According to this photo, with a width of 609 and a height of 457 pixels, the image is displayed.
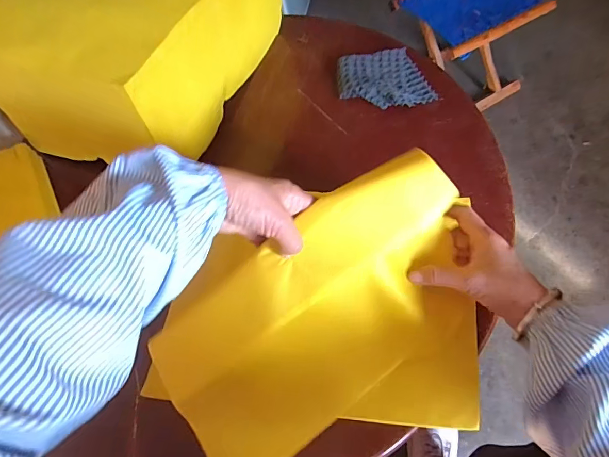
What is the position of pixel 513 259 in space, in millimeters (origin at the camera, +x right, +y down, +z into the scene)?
(199, 30, 368)

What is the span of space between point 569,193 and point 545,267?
240 mm

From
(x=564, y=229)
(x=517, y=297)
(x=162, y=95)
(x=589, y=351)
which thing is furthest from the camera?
(x=564, y=229)

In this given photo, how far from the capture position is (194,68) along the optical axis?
1.686 feet

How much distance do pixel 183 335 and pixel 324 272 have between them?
0.546 ft

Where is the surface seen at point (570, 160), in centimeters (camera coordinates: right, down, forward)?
(74.9, -19.1, 107.8)

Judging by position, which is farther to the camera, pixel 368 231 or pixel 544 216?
pixel 544 216

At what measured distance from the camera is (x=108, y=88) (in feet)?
1.643

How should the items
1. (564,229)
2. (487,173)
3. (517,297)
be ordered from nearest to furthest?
1. (517,297)
2. (487,173)
3. (564,229)

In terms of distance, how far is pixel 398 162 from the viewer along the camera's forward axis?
0.371 m

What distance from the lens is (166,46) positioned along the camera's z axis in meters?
0.452

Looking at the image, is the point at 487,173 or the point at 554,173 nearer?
the point at 487,173

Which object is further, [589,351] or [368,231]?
[368,231]

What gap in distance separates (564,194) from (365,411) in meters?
0.955

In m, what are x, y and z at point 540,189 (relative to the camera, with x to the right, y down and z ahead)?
(0.674, -0.112, 1.096)

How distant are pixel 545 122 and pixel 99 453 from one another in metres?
1.301

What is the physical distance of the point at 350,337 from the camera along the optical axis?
40.6 centimetres

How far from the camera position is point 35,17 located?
47.1 centimetres

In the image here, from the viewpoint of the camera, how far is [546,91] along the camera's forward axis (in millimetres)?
1220

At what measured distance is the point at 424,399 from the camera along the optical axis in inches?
15.74

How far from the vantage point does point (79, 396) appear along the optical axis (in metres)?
0.233

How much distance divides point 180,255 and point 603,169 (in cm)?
134.0

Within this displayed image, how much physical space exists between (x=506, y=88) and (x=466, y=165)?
33.51 inches
